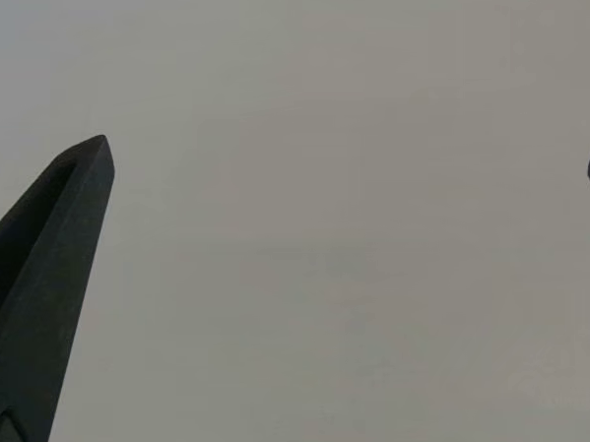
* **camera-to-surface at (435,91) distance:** 11.7 in
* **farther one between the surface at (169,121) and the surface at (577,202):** The surface at (169,121)
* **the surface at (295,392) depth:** 7.6 in
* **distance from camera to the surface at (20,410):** 3.1 in
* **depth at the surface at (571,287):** 8.3 in
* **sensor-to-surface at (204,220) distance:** 9.7 in
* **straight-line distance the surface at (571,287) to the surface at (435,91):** 4.9 in
